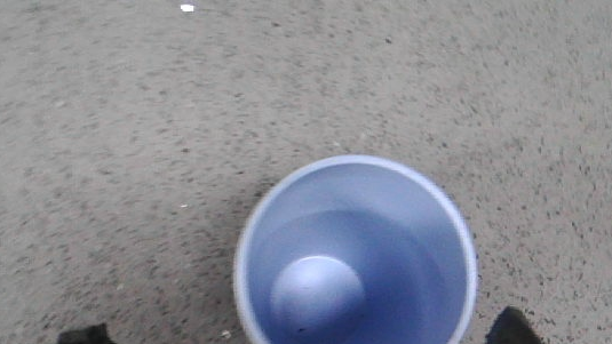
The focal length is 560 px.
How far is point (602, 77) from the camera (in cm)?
33.2
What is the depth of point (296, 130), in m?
0.303
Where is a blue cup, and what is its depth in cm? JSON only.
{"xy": [355, 262], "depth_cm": 27.9}
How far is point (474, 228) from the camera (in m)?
0.303
